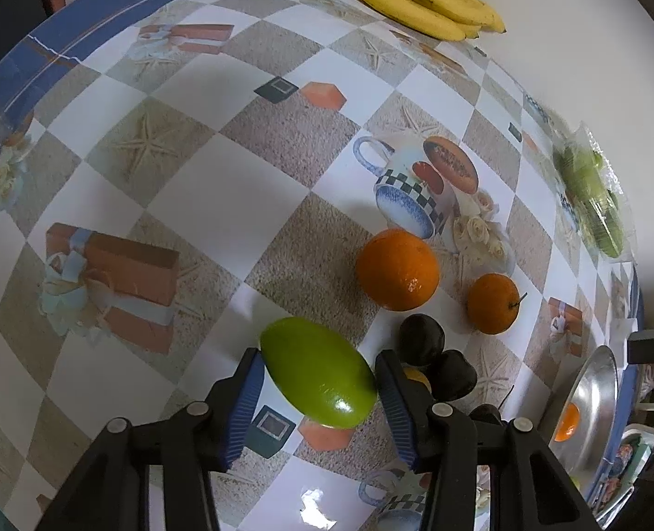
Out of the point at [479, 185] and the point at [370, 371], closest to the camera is the point at [370, 371].
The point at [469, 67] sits 243 millimeters from the camera.
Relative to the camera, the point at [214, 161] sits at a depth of 140 millimeters.
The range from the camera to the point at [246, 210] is 140 millimeters.
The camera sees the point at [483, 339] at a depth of 166 millimeters.
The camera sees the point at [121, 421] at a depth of 59 millimeters.
